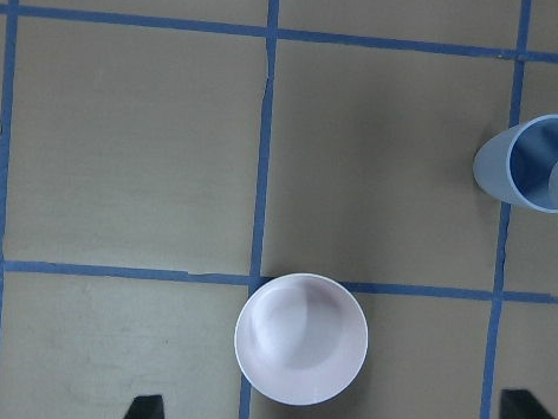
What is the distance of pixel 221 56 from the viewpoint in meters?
0.52

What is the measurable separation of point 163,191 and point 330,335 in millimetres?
212

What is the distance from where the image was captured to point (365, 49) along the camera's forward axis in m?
0.52

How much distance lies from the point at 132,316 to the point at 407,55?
363 mm

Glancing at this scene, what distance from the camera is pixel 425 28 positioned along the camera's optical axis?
20.67 inches

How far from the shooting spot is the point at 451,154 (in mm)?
533

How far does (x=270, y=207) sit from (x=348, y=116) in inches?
4.54

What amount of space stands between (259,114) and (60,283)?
24.7 centimetres

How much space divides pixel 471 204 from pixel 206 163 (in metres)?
0.26

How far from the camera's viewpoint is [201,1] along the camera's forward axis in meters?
0.52

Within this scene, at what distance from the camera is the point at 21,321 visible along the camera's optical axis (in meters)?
0.52

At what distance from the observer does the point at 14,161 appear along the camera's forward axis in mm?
515

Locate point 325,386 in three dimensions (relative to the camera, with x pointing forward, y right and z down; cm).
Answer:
(50.3, 4.3, 16.2)

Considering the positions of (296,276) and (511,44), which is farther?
(511,44)

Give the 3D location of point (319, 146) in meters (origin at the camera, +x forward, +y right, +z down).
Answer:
(0.526, 0.039, -0.061)

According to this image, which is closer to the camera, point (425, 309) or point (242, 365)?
point (242, 365)

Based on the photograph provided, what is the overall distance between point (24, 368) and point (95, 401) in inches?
2.91

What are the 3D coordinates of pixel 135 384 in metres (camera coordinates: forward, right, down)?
(0.530, -0.138, 0.168)

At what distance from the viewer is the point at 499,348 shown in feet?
1.79

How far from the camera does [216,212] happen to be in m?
0.53
